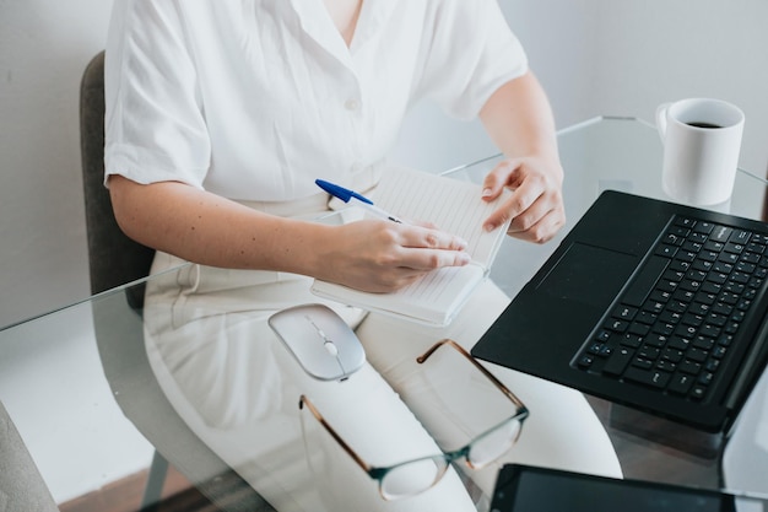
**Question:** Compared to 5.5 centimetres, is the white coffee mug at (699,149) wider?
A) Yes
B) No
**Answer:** A

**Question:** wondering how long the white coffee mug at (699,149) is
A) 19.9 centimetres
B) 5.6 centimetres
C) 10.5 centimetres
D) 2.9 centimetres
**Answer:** C

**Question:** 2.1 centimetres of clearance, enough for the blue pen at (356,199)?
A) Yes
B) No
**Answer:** A

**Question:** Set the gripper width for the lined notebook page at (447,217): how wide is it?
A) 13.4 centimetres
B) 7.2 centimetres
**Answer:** A

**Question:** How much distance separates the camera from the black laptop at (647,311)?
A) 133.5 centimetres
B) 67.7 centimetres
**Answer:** A

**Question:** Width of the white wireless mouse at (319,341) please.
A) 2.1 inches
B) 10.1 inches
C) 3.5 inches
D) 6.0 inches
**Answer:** A

